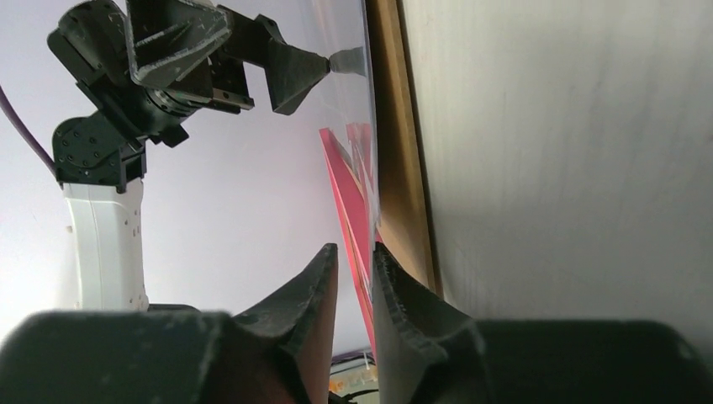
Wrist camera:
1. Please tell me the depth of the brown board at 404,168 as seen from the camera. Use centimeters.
I'd estimate 13.2 centimeters.
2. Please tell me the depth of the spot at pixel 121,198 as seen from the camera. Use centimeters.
I'd estimate 37.9 centimeters.
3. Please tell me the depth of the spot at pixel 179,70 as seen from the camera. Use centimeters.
I'd estimate 24.6 centimeters.
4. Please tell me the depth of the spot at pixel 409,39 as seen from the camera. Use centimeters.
I'd estimate 10.0 centimeters.
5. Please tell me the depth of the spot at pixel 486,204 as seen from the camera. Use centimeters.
I'd estimate 8.2 centimeters.
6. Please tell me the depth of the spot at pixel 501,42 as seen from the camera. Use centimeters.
I'd estimate 6.0 centimeters.
